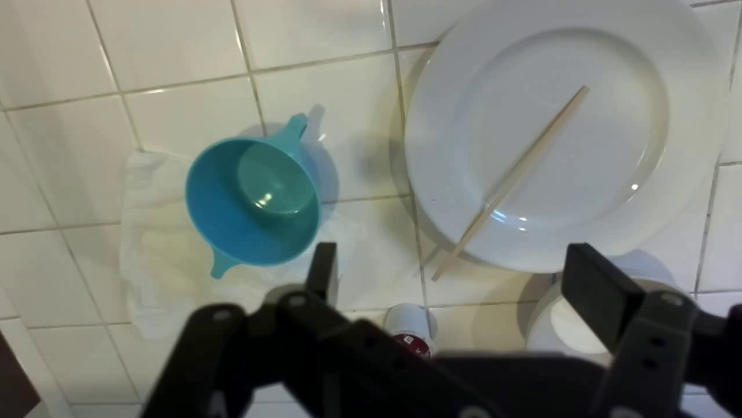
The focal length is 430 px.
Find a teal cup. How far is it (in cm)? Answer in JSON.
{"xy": [253, 205], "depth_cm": 35.6}
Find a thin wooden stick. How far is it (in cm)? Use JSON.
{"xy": [503, 187], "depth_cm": 32.5}
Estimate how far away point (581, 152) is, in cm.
31.1
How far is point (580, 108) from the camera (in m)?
0.299
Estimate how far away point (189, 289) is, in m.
0.407
